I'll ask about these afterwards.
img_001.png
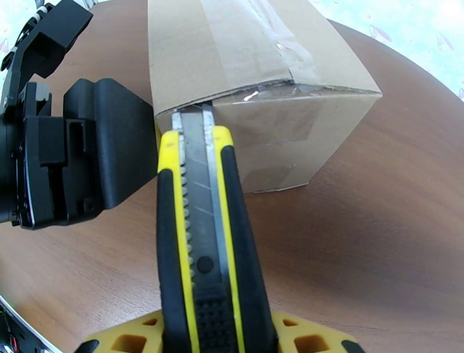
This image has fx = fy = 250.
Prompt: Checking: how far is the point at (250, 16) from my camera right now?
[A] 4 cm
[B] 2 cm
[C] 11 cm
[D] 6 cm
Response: C

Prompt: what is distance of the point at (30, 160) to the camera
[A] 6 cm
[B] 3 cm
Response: A

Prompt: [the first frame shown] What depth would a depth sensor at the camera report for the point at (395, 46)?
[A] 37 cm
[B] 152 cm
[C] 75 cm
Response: A

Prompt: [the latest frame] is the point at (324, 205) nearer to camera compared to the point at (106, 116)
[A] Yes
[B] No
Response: B

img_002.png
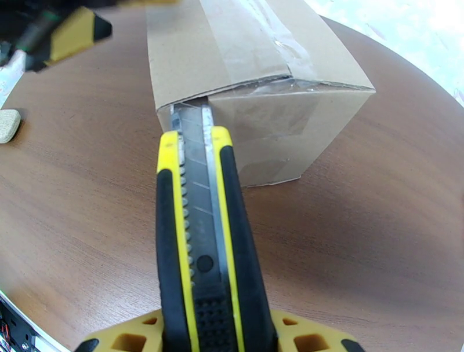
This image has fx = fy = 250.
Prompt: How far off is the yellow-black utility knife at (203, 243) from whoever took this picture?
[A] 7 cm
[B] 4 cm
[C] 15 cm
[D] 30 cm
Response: A

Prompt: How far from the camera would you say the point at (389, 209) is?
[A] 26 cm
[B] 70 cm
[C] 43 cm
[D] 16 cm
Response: A

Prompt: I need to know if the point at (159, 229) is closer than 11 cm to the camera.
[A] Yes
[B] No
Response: A

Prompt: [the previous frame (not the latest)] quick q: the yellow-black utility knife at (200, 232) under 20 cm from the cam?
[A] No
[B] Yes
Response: B

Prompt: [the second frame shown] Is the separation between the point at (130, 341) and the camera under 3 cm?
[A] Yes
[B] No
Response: B

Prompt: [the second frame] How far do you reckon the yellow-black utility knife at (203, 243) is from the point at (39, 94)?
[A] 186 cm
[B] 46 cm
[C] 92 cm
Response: B

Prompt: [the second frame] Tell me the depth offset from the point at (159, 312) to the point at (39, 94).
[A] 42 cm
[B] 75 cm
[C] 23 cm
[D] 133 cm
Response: C

